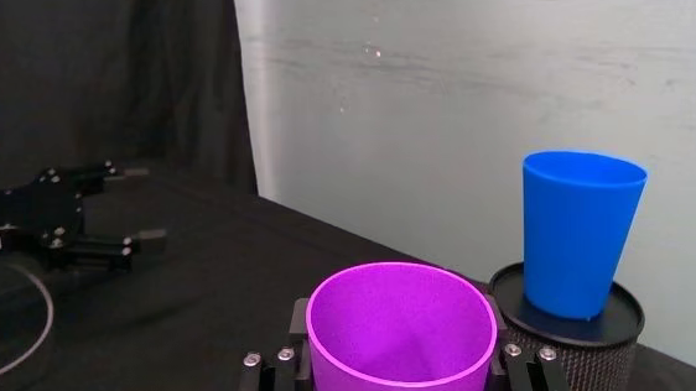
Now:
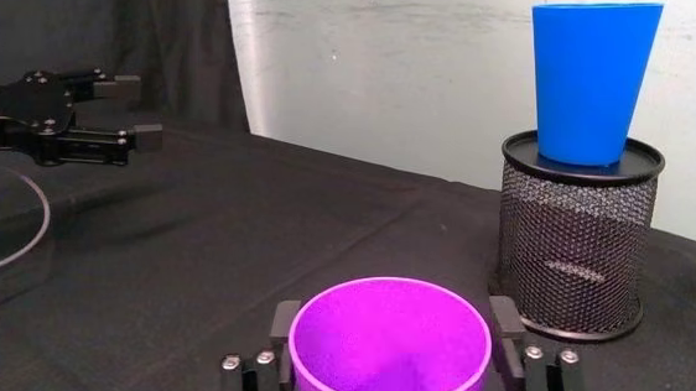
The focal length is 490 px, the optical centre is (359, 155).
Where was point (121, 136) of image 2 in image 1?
[126, 245]
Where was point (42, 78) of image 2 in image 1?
[55, 177]
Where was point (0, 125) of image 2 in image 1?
[12, 233]
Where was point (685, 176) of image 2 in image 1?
[683, 261]
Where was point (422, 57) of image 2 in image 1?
[428, 119]
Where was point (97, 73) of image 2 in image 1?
[107, 167]
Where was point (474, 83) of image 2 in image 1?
[478, 149]
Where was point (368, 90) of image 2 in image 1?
[373, 145]
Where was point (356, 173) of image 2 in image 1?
[354, 253]
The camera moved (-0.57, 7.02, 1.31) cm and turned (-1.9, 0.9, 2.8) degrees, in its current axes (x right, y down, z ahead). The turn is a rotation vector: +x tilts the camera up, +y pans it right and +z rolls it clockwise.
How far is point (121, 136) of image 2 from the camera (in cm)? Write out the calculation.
In image 1: (126, 245)
Lens distortion: small
With the camera's turn undone = (126, 245) rotated by (1.9, -0.9, -2.8) degrees = (122, 240)
Shift in y = 240 − 136 = 104 px
Pixels from centre = 240 − 155 = 85 px
Depth = (focal length × move down − pixels from centre × move ahead) / shift = (490 × 7.02 − 85 × 1.31) / 104 = (3439.8 − 111.35) / 104 = 3328.45 / 104 = 32.0 cm
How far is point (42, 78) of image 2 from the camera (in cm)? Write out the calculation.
In image 1: (55, 177)
Lens distortion: small
With the camera's turn undone = (55, 177) rotated by (1.9, -0.9, -2.8) degrees = (46, 176)
Shift in y = 176 − 78 = 98 px
Pixels from centre = 176 − 155 = 21 px
Depth = (focal length × move down − pixels from centre × move ahead) / shift = (490 × 7.02 − 21 × 1.31) / 98 = (3439.8 − 27.51) / 98 = 3412.29 / 98 = 34.8 cm
